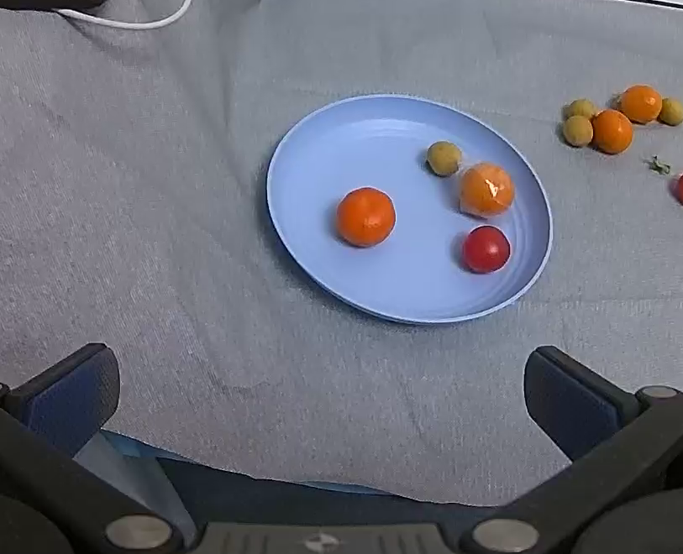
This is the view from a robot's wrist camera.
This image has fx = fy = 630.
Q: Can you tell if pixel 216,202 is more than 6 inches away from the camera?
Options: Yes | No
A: Yes
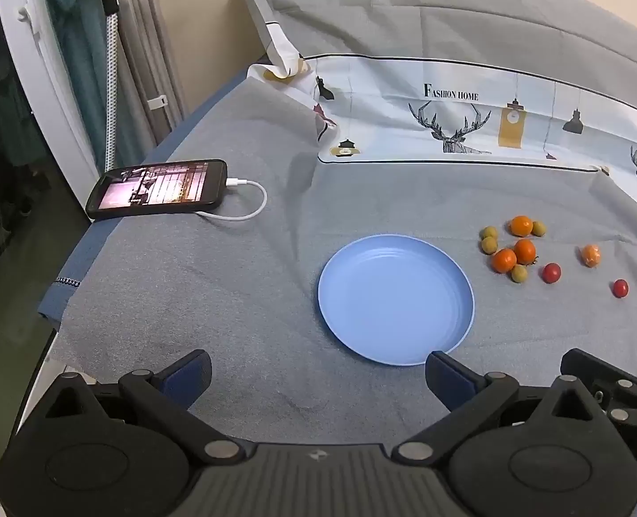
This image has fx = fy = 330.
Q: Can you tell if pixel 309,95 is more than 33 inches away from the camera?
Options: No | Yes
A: No
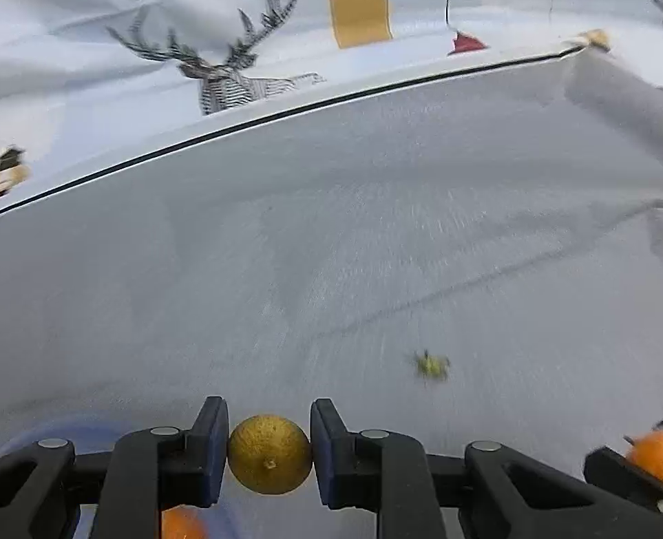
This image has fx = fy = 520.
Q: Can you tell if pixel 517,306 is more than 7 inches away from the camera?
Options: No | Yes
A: Yes
